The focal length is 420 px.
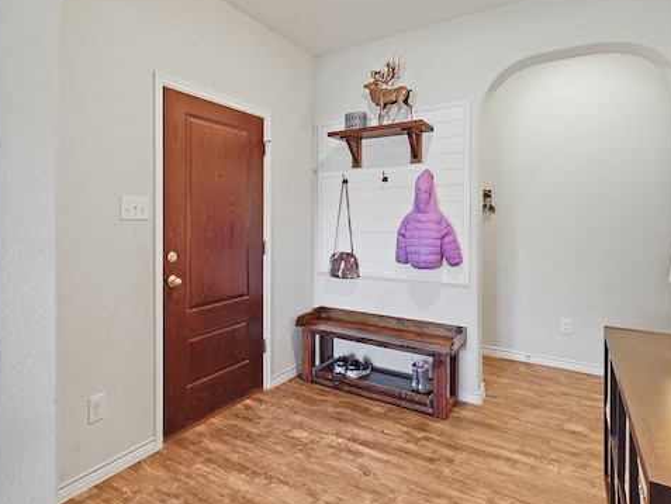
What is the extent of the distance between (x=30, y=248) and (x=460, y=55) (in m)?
2.77

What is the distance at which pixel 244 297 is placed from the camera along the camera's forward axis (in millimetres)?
2771

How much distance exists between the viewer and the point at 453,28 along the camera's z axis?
2859 mm

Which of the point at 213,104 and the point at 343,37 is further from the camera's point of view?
the point at 343,37

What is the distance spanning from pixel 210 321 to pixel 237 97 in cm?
143

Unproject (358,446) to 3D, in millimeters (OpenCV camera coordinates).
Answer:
(110, 1044, 2309)

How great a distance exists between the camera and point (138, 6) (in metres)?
1.95

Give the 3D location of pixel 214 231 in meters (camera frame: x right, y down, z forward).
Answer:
(-0.75, -0.13, 2.50)

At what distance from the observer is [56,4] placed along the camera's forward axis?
1.15 meters

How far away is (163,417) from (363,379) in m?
1.43

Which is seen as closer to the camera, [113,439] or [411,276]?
[113,439]

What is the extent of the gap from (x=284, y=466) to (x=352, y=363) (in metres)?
1.18

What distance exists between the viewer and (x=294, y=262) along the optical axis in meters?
3.23

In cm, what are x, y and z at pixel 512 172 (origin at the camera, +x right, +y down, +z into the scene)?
(153, -70, 380)

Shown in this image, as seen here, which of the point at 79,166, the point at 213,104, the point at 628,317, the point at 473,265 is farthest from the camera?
the point at 628,317

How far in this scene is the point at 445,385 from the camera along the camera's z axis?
2674 mm

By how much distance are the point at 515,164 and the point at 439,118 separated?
1.22 m

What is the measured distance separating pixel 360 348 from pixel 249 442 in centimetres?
126

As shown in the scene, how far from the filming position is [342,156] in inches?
129

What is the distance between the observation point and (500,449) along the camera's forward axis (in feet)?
7.73

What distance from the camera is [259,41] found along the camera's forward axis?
2.76 meters

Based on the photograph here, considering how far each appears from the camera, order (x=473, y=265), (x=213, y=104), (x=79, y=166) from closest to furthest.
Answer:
(x=79, y=166), (x=213, y=104), (x=473, y=265)
